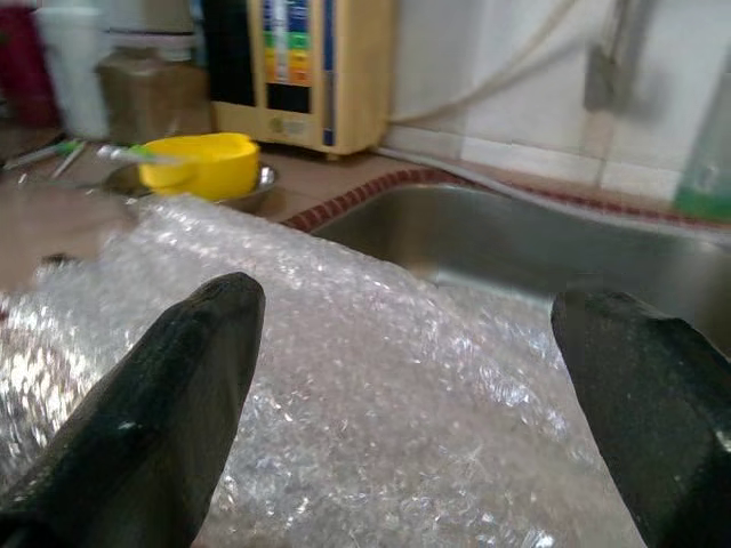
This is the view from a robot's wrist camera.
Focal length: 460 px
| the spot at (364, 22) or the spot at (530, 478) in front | spot at (530, 478) |
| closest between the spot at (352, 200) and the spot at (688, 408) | spot at (688, 408) |
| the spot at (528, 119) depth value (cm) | 61 |
